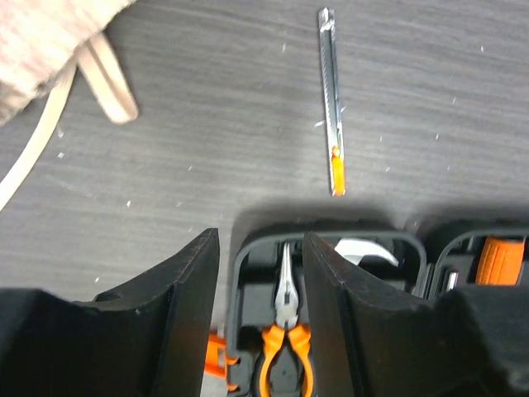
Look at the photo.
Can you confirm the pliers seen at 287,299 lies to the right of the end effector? yes
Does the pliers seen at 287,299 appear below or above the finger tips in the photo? below
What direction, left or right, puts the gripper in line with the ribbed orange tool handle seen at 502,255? right
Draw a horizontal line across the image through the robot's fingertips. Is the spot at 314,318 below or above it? below
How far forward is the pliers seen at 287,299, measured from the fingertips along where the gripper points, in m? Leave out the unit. 0.017
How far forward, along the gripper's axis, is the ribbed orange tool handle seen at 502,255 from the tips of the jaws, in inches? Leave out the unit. 1.6
